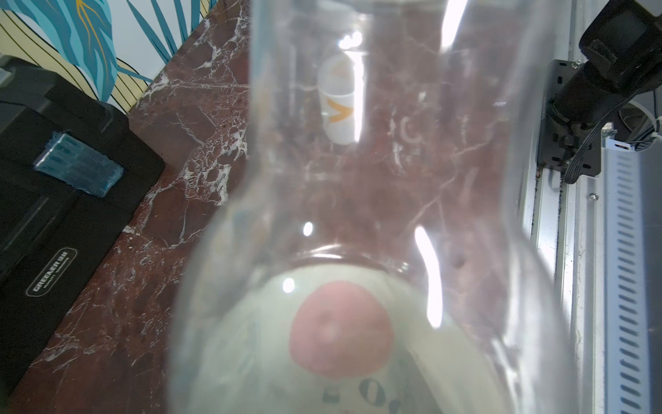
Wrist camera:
The camera sees point column 130, row 31 at a depth of 46.6 cm.
The z-distance from the camera to point column 223, row 148 is 40.8 cm.
Point column 141, row 156 is at a depth of 35.4 cm.
Point column 99, row 393 has a depth from the camera of 28.9 cm.
Measured from the camera, point column 149, row 125 is 44.8 cm away.
The direct distance between point column 110, row 26 and point column 223, row 148 works out to 31.8 cm.
Of point column 110, row 26 and point column 201, row 25, the one farther from the camera is point column 201, row 25.
